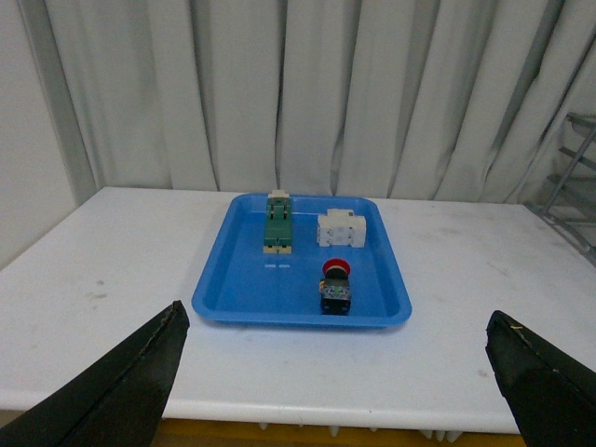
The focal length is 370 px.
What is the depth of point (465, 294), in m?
0.516
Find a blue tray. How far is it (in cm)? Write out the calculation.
Position in the image: (247, 286)
Edge pixels: (208, 257), (395, 264)
Size in the image = √((395 - 208)² + (264 - 257)²) = 187 px
Real size ≈ 26.1 cm
Distance = focal length × real size / size in the image = 370 × 26.1 / 187 = 51.6 cm
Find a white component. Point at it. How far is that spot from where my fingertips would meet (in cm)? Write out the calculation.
Where the fingertips would meet: at (330, 307), depth ≈ 10.2 cm
White component: at (340, 227), depth ≈ 59.1 cm
Forward = object depth - fingertip depth = 59.1 - 10.2 = 48.9 cm
Right of the fingertips ≈ 5.9 cm
Down from the fingertips ≈ -2.4 cm
Distance = √(forward² + right² + down²) = √(48.9² + 5.9² + (-2.4)²) = 49.3 cm
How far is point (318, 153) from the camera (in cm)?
69.9
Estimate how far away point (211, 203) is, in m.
0.724
